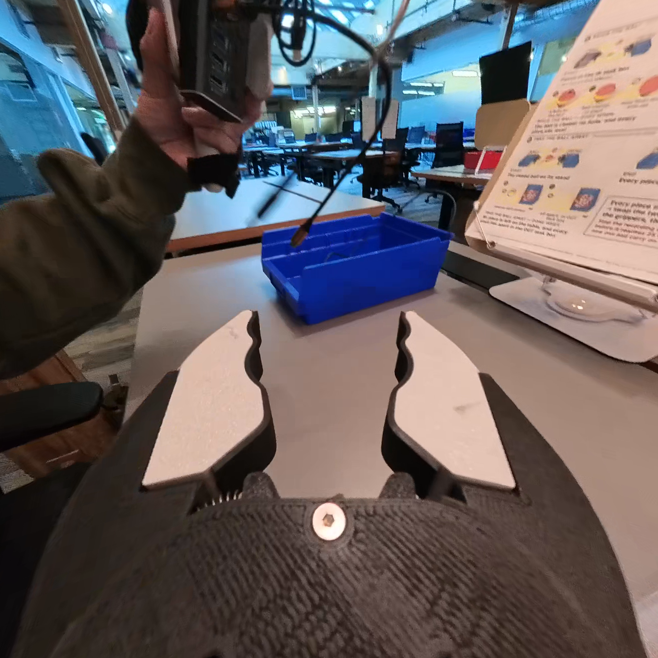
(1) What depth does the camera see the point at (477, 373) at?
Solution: Somewhere near 89 mm.
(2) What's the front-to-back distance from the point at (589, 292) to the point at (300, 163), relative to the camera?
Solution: Approximately 3923 mm.
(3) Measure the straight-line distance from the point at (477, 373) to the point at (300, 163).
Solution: I get 5075 mm.
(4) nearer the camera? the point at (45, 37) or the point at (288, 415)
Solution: It looks like the point at (288, 415) is nearer.
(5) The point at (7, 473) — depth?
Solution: 1040 mm or so.
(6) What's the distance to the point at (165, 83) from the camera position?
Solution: That's 232 mm.
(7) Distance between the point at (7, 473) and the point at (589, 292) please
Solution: My estimate is 1850 mm.
